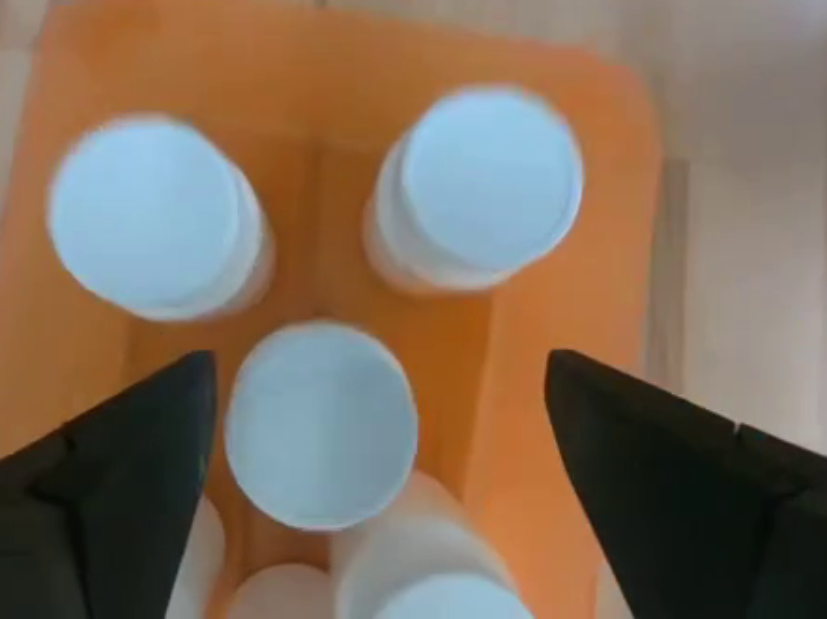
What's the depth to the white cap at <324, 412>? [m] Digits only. 0.110
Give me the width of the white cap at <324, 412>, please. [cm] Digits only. 3.5
